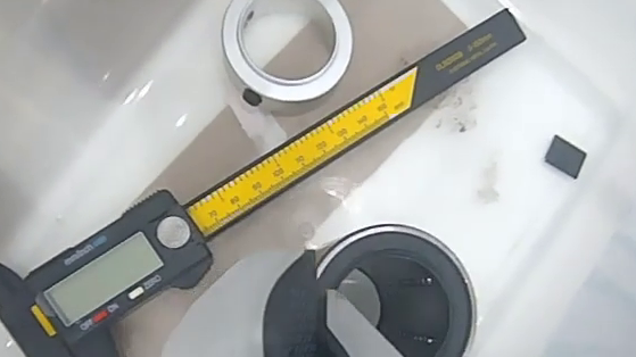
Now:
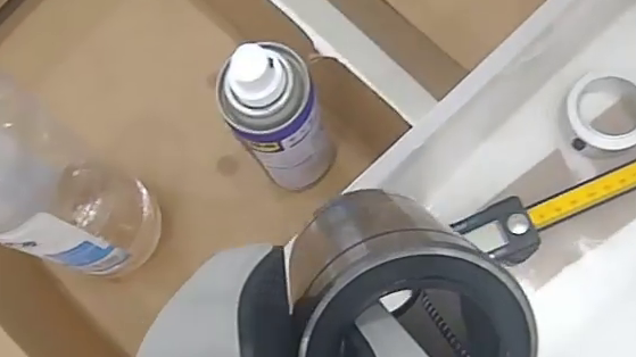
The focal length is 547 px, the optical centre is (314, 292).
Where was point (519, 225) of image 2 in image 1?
[177, 234]
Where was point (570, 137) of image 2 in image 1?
[238, 87]
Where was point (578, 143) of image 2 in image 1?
[251, 96]
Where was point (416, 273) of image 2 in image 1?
moved
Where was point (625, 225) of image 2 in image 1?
[336, 208]
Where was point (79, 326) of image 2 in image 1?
out of view
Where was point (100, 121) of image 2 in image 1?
out of view
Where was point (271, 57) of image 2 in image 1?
out of view
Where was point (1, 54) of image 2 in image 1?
out of view
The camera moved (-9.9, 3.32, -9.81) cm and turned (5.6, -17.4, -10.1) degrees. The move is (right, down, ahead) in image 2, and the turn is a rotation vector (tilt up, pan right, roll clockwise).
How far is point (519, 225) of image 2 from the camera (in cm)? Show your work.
Match in image 1: (177, 234)
Lens distortion: small
Without the rotation = (177, 234) rotated by (-5.6, 17.4, 10.1) degrees = (353, 281)
Disparity in x = 353 - 519 = -166 px
Pixels from centre = 353 - 314 = 39 px
Depth = (focal length * move right - pixels from centre * move ahead) / disparity = (547 * (-9.9) - 39 * (-9.81)) / (-166) = (-5415.3 - (-382.59)) / (-166) = -5032.71 / (-166) = 30.3 cm
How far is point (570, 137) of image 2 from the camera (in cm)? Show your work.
Match in image 1: (238, 87)
Lens distortion: small
Without the rotation = (238, 87) rotated by (-5.6, 17.4, 10.1) degrees = (437, 148)
Disparity in x = 437 - 570 = -133 px
Pixels from centre = 437 - 314 = 123 px
Depth = (focal length * move right - pixels from centre * move ahead) / disparity = (547 * (-9.9) - 123 * (-9.81)) / (-133) = (-5415.3 - (-1206.63)) / (-133) = -4208.67 / (-133) = 31.6 cm
